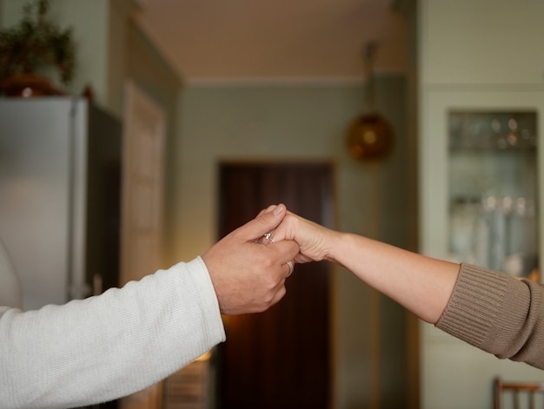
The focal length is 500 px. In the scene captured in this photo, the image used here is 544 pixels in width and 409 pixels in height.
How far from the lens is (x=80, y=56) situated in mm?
2445

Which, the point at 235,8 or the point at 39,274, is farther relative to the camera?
the point at 235,8

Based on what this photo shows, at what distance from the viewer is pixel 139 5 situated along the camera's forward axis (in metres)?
2.77

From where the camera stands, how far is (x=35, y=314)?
79 centimetres

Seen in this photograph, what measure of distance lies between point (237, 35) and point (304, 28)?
0.43 meters

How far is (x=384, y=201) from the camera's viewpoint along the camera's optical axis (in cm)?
400

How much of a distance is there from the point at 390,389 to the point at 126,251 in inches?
92.8

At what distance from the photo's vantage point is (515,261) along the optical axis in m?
2.29

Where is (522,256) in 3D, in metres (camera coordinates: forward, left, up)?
(2.28, -1.13, -0.24)

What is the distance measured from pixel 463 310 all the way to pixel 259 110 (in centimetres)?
342

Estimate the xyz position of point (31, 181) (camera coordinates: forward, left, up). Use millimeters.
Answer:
(1851, 881, 83)

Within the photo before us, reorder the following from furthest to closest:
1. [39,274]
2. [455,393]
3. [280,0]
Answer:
1. [280,0]
2. [455,393]
3. [39,274]

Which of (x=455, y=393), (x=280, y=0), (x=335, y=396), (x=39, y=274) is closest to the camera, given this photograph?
(x=39, y=274)

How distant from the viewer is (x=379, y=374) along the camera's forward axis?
3881 millimetres

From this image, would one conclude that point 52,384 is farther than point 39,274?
No

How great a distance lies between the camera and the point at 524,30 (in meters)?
2.24

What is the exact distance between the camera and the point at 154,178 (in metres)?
3.37

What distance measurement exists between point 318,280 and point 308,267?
0.47ft

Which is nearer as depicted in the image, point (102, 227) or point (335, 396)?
point (102, 227)

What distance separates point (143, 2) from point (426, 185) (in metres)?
1.78

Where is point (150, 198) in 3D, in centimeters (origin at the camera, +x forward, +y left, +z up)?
(331, 79, 4)

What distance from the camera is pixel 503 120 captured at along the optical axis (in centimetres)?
231

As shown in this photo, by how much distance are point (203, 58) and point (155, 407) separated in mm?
2378
